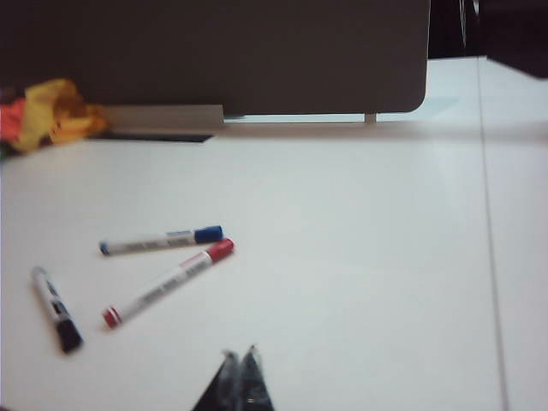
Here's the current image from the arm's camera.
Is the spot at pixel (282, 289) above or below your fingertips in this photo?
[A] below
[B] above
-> B
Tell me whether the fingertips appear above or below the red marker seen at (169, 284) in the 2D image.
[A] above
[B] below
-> B
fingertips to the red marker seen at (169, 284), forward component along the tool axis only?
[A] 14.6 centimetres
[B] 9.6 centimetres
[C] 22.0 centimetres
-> C
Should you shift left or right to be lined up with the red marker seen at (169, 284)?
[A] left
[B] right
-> A
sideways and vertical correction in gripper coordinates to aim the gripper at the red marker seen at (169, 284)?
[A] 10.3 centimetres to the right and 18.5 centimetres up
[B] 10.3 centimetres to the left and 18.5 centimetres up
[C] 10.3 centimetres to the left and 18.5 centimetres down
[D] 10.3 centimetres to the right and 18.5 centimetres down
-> C
